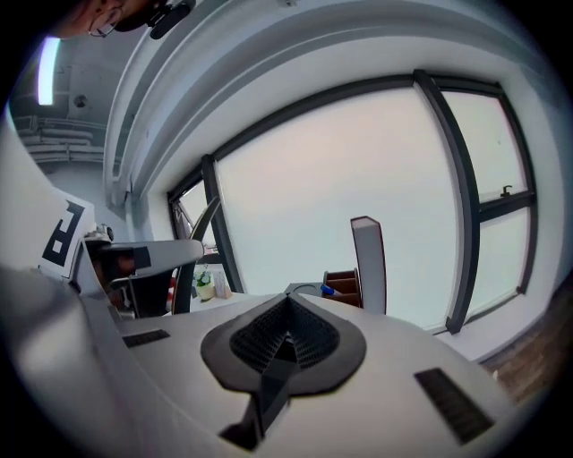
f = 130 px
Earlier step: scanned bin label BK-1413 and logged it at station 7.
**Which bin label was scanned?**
BK-1413

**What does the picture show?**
A wide-angle view over a pale surface shows a black gripper part in front, a small potted plant and other items behind it, bright windows, and part of a person's face at the top left.

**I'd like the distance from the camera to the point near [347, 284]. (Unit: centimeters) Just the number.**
34.3

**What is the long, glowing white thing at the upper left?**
A ceiling light

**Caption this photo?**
A fisheye view from a gripper facing a large, dark-framed window in a pale room.

